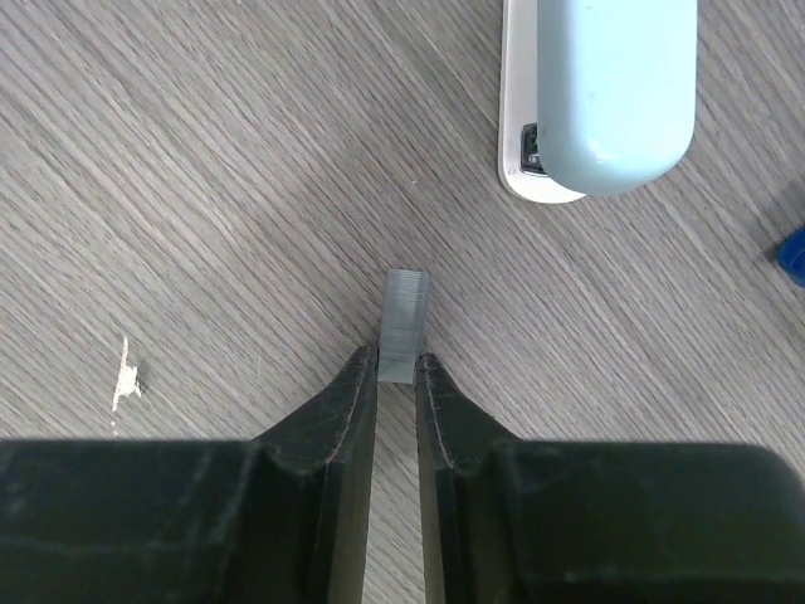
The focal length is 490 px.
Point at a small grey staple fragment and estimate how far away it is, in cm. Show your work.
Location: (406, 292)
Opposite edges: (397, 383), (409, 270)
Size in the image = √((409 − 397)² + (383 − 270)²) = 114 px
Real size ≈ 3.4 cm
Depth = focal length × real size / size in the image = 490 × 3.4 / 114 = 14.6 cm
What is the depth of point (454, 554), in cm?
6.0
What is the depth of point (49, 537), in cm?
3.1
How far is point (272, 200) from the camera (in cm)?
14.1
